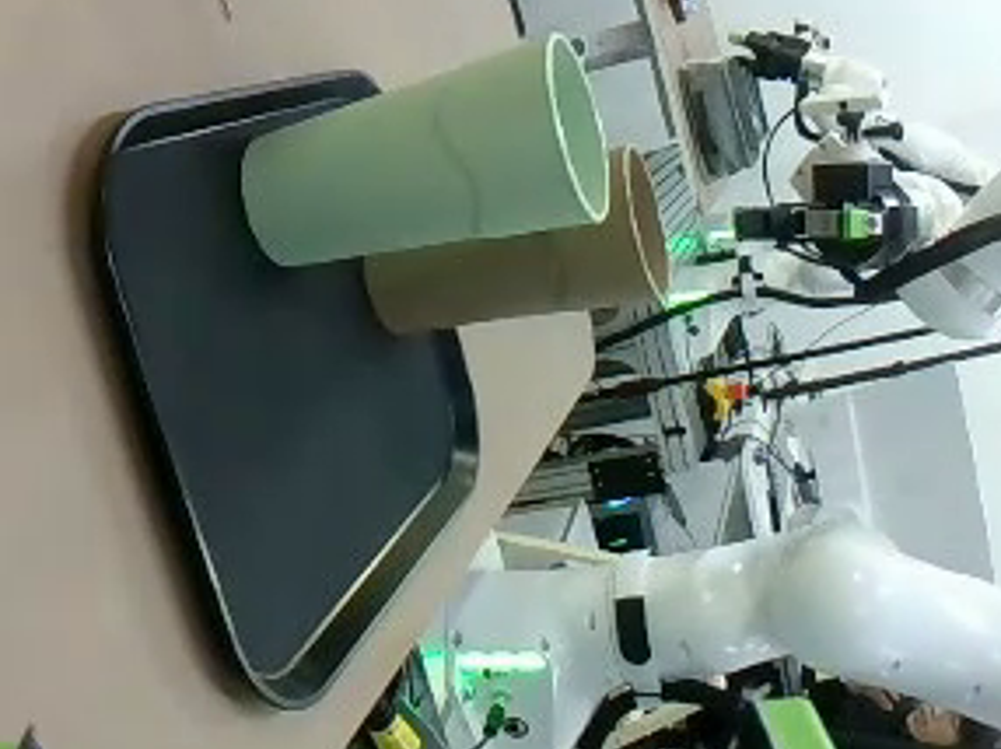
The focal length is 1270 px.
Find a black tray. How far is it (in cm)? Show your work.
Pixel: (313, 435)
Endpoints: (208, 99), (377, 618)
Apparent size = √((377 - 208)² + (618 - 99)²) = 546 px
Physical size ≈ 26.2 cm
Depth = focal length · physical size / apparent size = 1270 · 26.2 / 546 = 60.9 cm
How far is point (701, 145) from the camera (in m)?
2.36
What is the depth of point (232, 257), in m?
0.57
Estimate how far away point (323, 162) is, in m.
0.57
